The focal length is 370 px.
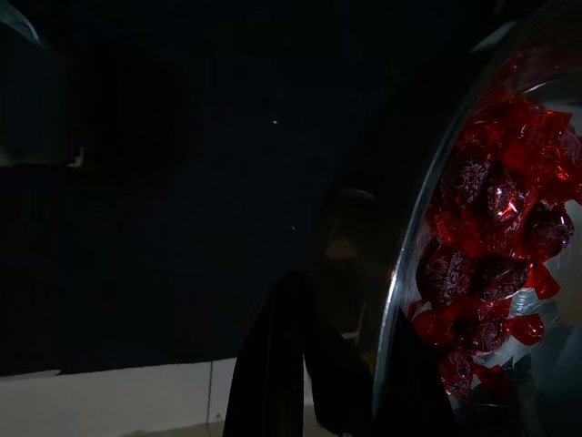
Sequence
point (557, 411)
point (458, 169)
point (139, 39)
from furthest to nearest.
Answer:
point (139, 39) → point (557, 411) → point (458, 169)

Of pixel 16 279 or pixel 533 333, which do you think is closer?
pixel 533 333

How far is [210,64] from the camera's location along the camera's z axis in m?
0.28

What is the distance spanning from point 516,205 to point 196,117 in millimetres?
226

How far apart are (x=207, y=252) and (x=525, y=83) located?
0.25m

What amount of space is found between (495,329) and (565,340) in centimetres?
5.4

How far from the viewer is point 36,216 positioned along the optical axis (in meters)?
0.26

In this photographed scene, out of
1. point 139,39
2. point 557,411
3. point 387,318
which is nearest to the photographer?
point 387,318

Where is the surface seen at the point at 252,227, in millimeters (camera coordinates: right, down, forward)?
(-34, 12, 320)

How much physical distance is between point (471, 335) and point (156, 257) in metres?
0.23

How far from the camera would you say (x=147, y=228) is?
11.35 inches

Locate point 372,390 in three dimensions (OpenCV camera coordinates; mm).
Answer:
(15, 33, 70)

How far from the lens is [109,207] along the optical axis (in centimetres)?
27.2

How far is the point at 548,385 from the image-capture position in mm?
174

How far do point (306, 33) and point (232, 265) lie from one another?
0.664 feet

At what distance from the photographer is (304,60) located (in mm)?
301

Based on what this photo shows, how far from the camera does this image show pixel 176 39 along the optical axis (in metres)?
0.27

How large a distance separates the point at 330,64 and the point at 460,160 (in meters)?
0.21

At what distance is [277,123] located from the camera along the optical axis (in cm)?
30.6

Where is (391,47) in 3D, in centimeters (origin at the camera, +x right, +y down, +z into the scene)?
(8.8, -14.6, 32.3)

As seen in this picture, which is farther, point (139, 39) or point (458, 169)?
point (139, 39)

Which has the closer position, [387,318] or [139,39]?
[387,318]

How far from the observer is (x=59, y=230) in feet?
0.87
